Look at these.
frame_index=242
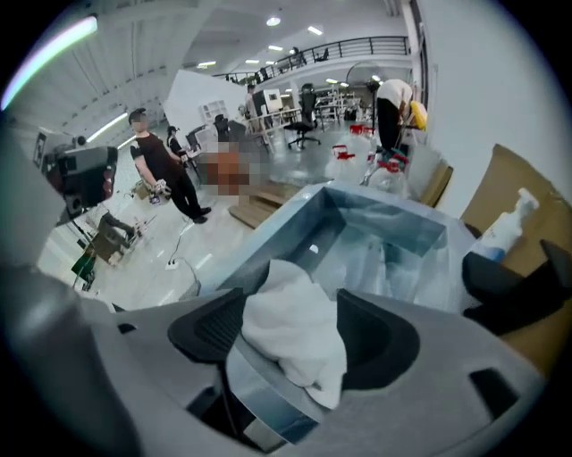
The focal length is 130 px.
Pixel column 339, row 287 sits 30 centimetres from the camera.
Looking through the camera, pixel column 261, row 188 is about 176 centimetres away.
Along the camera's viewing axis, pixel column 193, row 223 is 191 centimetres out.
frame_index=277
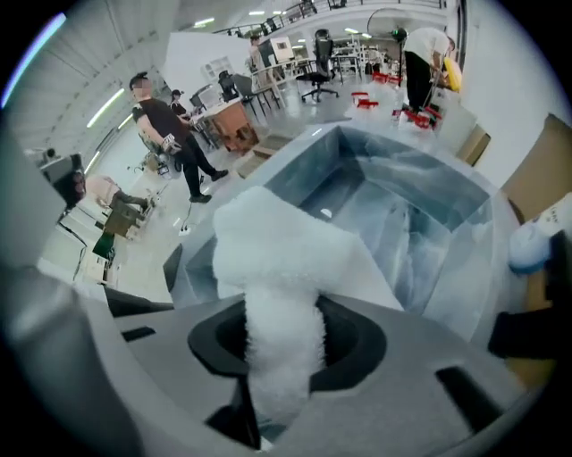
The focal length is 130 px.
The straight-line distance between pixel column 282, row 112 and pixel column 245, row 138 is 79 centimetres.
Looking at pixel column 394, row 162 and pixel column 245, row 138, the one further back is pixel column 245, row 138.
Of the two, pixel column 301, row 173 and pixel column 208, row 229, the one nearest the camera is pixel column 208, row 229.
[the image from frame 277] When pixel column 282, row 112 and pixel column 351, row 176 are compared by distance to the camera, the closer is pixel column 351, row 176.
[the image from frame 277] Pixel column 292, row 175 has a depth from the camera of 25 centimetres.
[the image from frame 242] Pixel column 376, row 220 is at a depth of 34 centimetres.
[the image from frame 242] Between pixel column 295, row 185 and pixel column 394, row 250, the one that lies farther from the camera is pixel column 295, row 185.
